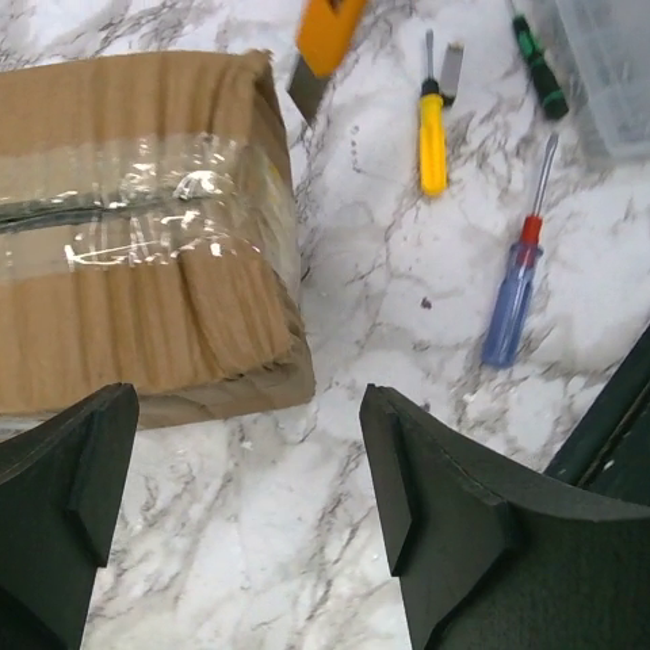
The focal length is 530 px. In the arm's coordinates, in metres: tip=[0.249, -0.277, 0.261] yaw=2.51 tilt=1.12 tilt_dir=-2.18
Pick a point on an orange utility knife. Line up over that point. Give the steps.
Orange utility knife: pixel (329, 20)
Spot straight below the gripper: (279, 439)
Gap right in the picture ≈ 0.029 m
Gap up in the picture ≈ 0.150 m
Picture right, in the arm's axes = (cos(yaw), sin(yaw)) = (cos(2.51), sin(2.51)) = (-0.807, 0.590)
Picture up, in the arm's axes = (-sin(yaw), cos(yaw)) = (-0.590, -0.807)
Move = gap right × picture right + gap up × picture up = 0.029 × (-0.807, 0.590) + 0.150 × (-0.590, -0.807) = (-0.112, -0.104) m
Target = tip + move = (0.249, -0.277) + (-0.112, -0.104) = (0.137, -0.381) m
Length of the move = √((-0.112)² + (-0.104)²) = 0.153 m
Lined up before the move (within 0.02 m)? 0.153 ≥ 0.02, so no
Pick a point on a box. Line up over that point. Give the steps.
Box: pixel (71, 229)
Spot straight below the gripper: (279, 439)
Gap right in the picture ≈ -0.071 m
Gap up in the picture ≈ 0.068 m
Picture right, in the arm's axes = (cos(yaw), sin(yaw)) = (cos(2.51), sin(2.51)) = (-0.807, 0.590)
Picture up, in the arm's axes = (-sin(yaw), cos(yaw)) = (-0.590, -0.807)
Move = gap right × picture right + gap up × picture up = -0.071 × (-0.807, 0.590) + 0.068 × (-0.590, -0.807) = (0.017, -0.097) m
Target = tip + move = (0.249, -0.277) + (0.017, -0.097) = (0.266, -0.374) m
Length of the move = √(0.017² + (-0.097)²) = 0.098 m
Lined up before the move (within 0.02 m)? 0.098 ≥ 0.02, so no
